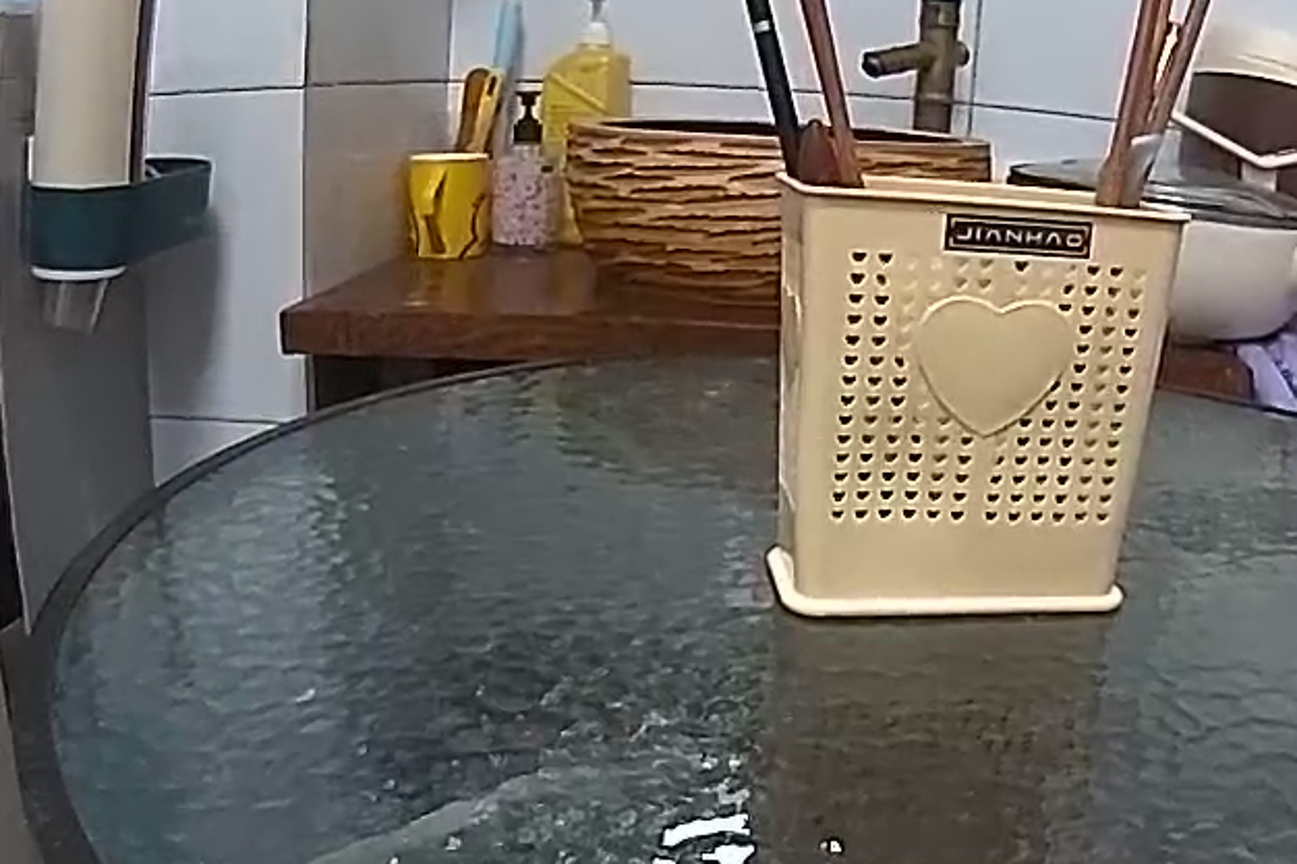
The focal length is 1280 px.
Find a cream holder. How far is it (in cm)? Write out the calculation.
Location: (962, 392)
Opposite edges: (967, 612), (984, 185)
Span in the image = √((984 − 967)² + (612 − 185)²) = 427 px
True span ≈ 15.9 cm
Distance = focal length × true span ÷ span in the image = 1280 × 15.9 ÷ 427 = 47.7 cm
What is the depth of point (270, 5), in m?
0.94
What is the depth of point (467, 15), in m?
1.31
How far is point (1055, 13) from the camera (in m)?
1.32
